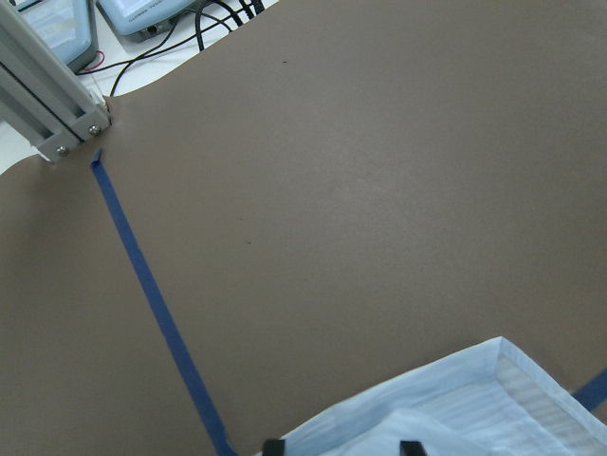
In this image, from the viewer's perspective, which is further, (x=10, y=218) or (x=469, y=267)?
(x=10, y=218)

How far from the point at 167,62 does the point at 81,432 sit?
49.0 centimetres

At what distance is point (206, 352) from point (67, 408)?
9.6 cm

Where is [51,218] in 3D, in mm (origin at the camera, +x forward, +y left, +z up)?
(362, 209, 7)

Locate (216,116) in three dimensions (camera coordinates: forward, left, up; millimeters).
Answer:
(371, 74, 93)

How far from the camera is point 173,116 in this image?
1.263 feet

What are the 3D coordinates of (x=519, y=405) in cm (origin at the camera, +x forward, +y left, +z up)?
(21.3, -10.4, -8.7)

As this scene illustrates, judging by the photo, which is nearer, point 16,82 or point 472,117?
point 472,117

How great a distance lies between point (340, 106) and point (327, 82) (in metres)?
0.031

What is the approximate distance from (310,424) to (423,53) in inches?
11.08

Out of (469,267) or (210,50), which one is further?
(210,50)

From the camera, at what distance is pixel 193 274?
0.987 ft

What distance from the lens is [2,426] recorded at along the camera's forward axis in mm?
281

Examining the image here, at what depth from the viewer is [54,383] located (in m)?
0.286

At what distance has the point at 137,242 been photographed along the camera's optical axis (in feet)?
1.072

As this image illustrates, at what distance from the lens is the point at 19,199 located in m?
0.383

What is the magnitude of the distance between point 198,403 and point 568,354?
201 millimetres

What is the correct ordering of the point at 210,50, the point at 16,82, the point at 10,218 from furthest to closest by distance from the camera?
the point at 210,50
the point at 10,218
the point at 16,82

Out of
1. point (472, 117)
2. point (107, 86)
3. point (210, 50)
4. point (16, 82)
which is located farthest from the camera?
point (107, 86)

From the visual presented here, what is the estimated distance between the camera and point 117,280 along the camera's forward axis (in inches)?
12.37

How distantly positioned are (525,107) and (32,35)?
13.90 inches

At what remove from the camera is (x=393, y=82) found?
339 mm

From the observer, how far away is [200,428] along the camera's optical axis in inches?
9.78
